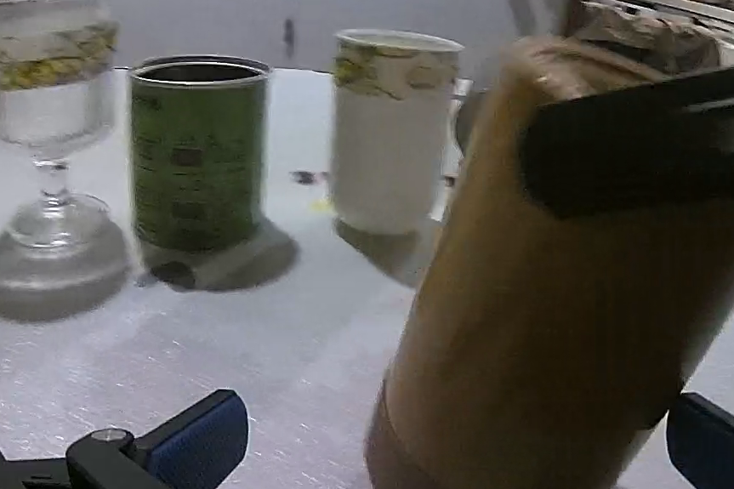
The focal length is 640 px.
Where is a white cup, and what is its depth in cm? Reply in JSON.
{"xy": [395, 78], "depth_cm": 28.8}
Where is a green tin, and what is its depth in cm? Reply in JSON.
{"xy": [196, 109], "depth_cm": 26.4}
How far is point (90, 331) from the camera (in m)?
0.22
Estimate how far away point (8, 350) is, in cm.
19.7
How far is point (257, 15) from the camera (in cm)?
118.8
